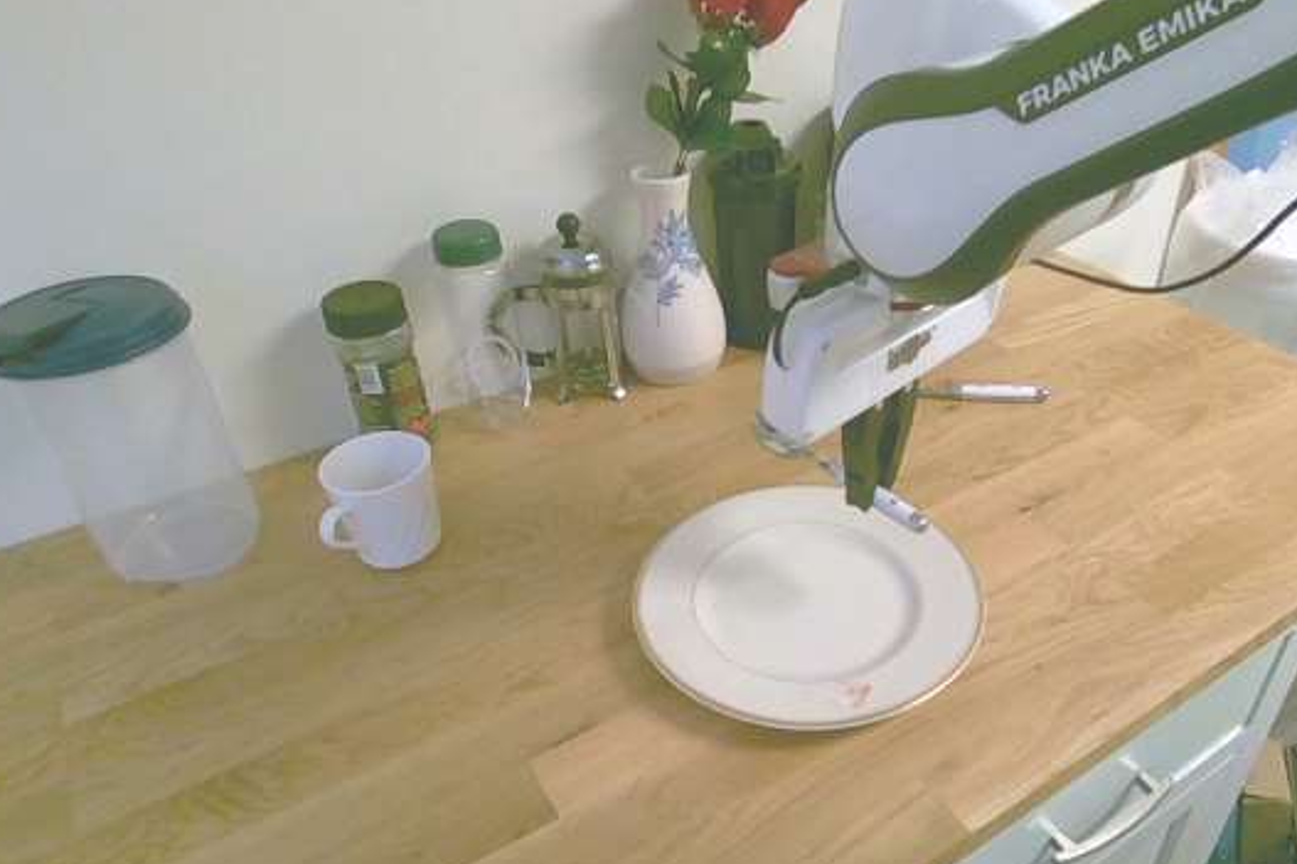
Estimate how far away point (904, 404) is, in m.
0.647
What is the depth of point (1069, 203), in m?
0.369
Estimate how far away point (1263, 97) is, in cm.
31.3
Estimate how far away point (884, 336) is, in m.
0.584
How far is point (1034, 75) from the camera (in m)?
0.353
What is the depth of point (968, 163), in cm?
37.9
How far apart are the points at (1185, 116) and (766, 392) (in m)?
0.289
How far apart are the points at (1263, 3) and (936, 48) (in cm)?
19.5
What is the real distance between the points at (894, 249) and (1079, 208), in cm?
8.8
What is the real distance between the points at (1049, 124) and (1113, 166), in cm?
2.8
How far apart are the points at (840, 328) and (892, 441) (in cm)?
14.0
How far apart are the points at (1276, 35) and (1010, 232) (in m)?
0.111
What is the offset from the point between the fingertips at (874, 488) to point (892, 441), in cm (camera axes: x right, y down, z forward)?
0.8, -3.2, -3.2
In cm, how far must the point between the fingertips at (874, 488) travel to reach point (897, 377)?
10.9
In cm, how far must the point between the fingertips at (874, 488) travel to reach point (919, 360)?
11.2
